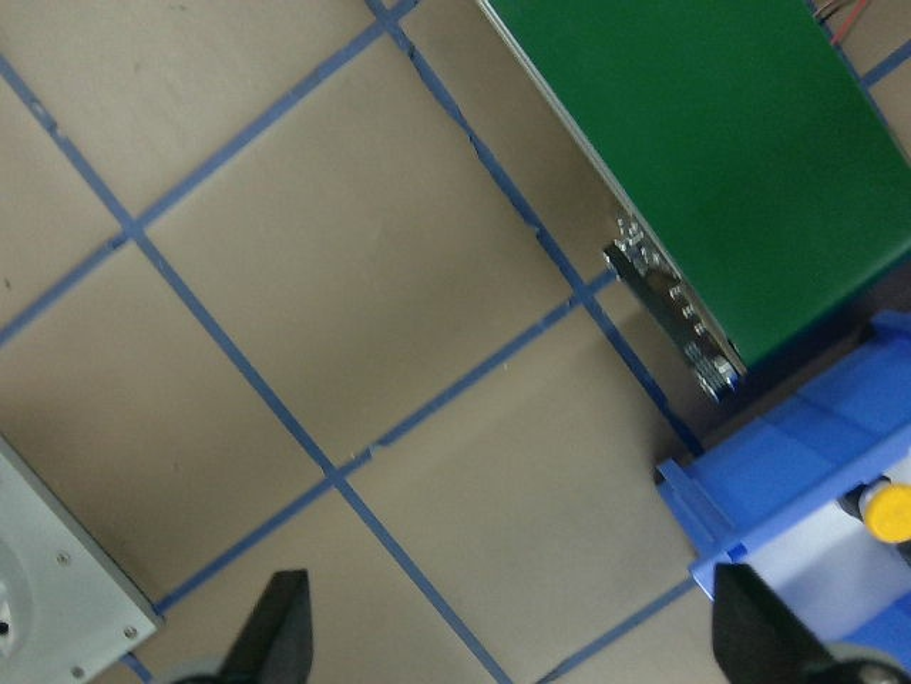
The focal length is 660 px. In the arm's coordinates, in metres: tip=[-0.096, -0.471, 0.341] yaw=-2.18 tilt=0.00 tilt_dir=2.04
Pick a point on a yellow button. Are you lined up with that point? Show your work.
Yellow button: pixel (887, 513)
Where the gripper would land: (476, 365)
Error right in the picture ~ 0.250 m
Error up in the picture ~ -0.082 m
Picture right, in the arm's axes = (cos(yaw), sin(yaw)) = (cos(-2.18), sin(-2.18)) = (-0.572, -0.820)
Picture up, in the arm's axes = (-sin(yaw), cos(yaw)) = (0.820, -0.572)
Move = error right * picture right + error up * picture up = 0.250 * (-0.572, -0.820) + (-0.082) * (0.820, -0.572) = (-0.210, -0.158) m
Goal = tip + move = (-0.096, -0.471) + (-0.210, -0.158) = (-0.306, -0.629) m
Length of the move = sqrt((-0.210)**2 + (-0.158)**2) = 0.263 m
Lined up (within 0.02 m)? 0.263 >= 0.02, so no
